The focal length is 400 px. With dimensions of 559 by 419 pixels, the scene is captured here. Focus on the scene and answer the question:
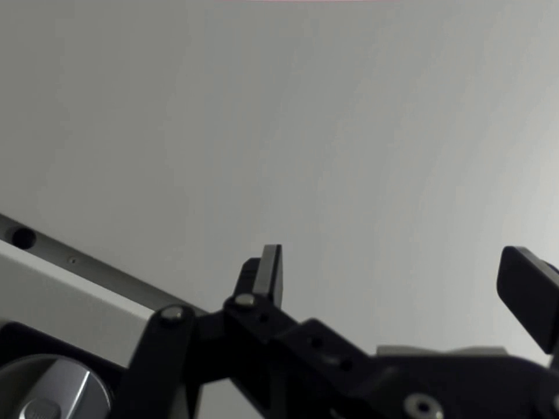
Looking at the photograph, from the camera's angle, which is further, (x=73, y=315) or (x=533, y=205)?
(x=533, y=205)

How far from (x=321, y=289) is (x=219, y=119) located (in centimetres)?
15.3

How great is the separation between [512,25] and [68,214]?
0.397 metres

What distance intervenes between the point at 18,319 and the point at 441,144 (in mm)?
338

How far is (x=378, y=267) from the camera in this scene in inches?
12.73

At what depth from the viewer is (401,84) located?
331mm

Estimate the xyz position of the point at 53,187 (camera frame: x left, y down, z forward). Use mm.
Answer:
(151, -15, 280)

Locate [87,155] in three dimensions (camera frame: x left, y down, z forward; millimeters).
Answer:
(131, -37, 285)

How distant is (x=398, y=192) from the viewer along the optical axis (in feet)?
1.079

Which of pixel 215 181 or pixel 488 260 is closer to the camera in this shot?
pixel 215 181

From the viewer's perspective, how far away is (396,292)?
32.6 cm

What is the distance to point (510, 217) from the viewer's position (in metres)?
0.342

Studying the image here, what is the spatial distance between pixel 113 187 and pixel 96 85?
2.83 inches

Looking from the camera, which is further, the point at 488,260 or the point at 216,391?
the point at 488,260

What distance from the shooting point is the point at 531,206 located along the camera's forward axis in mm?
344

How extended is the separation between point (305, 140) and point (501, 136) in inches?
7.04

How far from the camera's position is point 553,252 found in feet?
1.145

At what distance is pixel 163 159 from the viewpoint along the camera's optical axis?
294 millimetres

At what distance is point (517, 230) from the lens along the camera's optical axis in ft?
1.125

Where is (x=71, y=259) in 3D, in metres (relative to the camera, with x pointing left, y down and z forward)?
(0.139, 0.034, 0.281)

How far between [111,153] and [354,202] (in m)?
0.185
